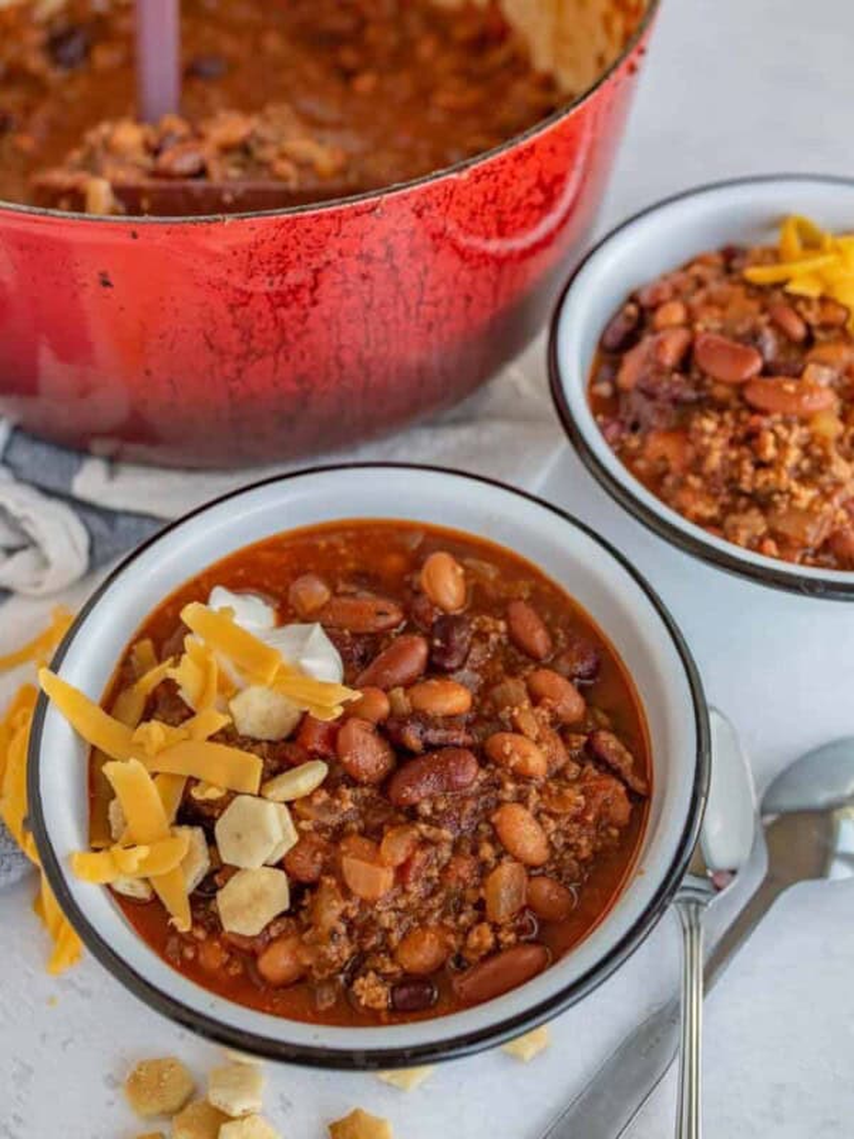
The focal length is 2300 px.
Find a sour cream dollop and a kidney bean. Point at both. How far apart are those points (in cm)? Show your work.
Sour cream dollop: pixel (283, 637), depth ≈ 53.3 cm
Kidney bean: pixel (433, 776), depth ≈ 50.6 cm
Offset in the image plane ≈ 4.6 cm
Depth offset = 53.3 - 50.6 = 2.7 cm
Distance = √(offset in the image plane² + depth offset²) = √(4.6² + 2.7²) = 5.3 cm
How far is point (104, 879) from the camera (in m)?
0.49
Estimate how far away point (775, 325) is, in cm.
60.2
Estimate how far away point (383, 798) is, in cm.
51.2
